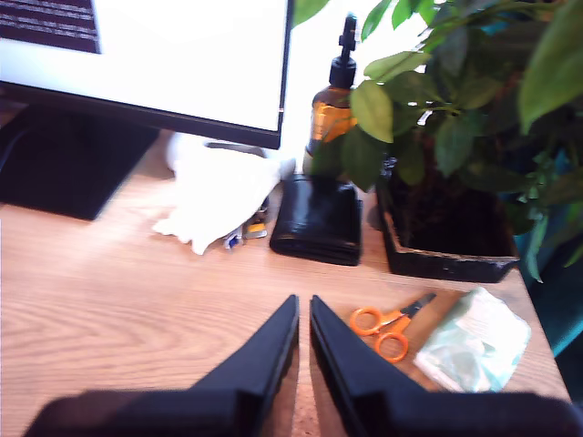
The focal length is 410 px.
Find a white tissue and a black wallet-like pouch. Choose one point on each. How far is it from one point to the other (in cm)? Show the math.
White tissue: pixel (223, 186), depth ~ 43.2 cm
Black wallet-like pouch: pixel (319, 218), depth ~ 44.0 cm
Offset across the image ~ 10.6 cm
Depth offset = 44.0 - 43.2 = 0.8 cm
Straight-line distance = sqrt(offset across the image**2 + depth offset**2) = sqrt(10.6**2 + 0.8**2) = 10.6 cm
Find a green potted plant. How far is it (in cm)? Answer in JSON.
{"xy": [483, 125], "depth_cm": 29.8}
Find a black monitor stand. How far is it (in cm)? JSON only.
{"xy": [69, 159], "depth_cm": 49.9}
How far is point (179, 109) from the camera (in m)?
0.370
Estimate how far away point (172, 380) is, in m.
0.329
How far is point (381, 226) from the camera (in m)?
0.469
